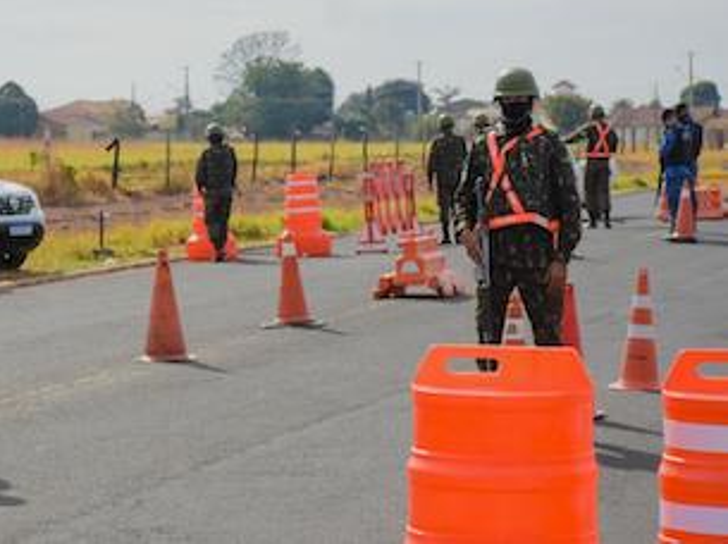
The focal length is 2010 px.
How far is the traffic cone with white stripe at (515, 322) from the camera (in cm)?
1069.5
